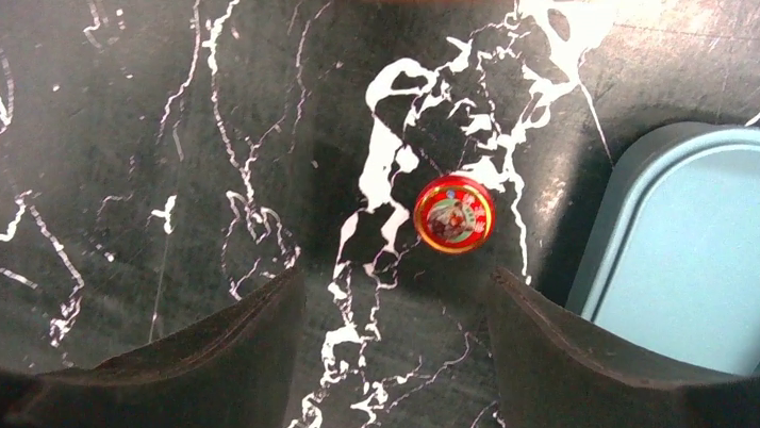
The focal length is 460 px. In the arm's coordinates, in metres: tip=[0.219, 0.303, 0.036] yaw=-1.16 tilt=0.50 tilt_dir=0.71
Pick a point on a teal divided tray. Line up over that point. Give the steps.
Teal divided tray: at (713, 277)
Where the gripper would land: (401, 252)
Offset right in the picture ≈ 0.106 m
Offset up in the picture ≈ -0.002 m
Picture right, in the arm's axes = (cos(yaw), sin(yaw)) = (cos(-1.16), sin(-1.16)) = (0.399, -0.917)
Picture up, in the arm's axes = (-sin(yaw), cos(yaw)) = (0.917, 0.399)
Move = offset right · picture right + offset up · picture up = 0.106 · (0.399, -0.917) + (-0.002) · (0.917, 0.399) = (0.040, -0.098) m
New position = tip + move = (0.219, 0.303) + (0.040, -0.098) = (0.259, 0.205) m
Distance to move = √(0.040² + (-0.098)²) = 0.106 m
Lined up before the move (within 0.02 m)? 0.106 ≥ 0.02, so no
